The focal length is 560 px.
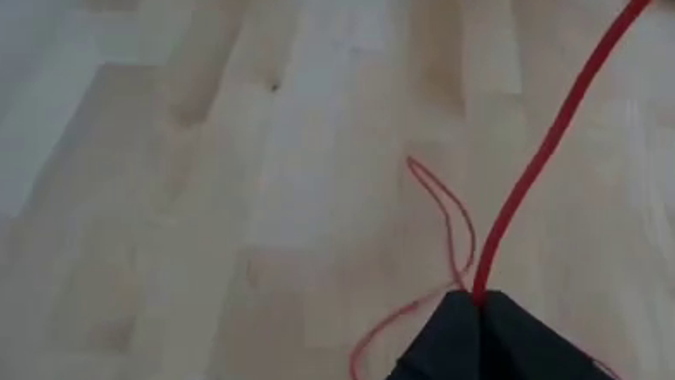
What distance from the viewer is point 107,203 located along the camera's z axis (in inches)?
13.76

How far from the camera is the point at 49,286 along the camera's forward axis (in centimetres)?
31.7

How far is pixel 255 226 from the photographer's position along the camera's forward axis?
0.335 metres

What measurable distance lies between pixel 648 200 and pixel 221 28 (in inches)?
13.22

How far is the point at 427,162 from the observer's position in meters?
0.361

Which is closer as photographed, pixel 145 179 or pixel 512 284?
pixel 512 284

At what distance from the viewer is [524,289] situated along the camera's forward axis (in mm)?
300

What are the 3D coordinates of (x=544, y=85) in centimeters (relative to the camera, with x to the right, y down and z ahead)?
(15.6, -7.9, 40.5)

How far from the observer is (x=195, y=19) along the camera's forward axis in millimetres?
461

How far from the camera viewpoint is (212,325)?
29.7 centimetres

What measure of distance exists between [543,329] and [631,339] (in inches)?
9.59

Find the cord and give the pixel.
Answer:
[563, 116]

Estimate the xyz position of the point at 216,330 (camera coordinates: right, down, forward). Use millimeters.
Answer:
(-61, 73, 295)

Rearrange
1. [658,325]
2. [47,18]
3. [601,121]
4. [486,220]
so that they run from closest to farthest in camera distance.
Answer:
[658,325] → [486,220] → [601,121] → [47,18]

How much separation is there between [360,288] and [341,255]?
0.077 ft

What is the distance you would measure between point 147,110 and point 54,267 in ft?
0.402

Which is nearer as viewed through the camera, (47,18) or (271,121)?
(271,121)

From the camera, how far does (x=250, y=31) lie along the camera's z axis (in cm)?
45.0
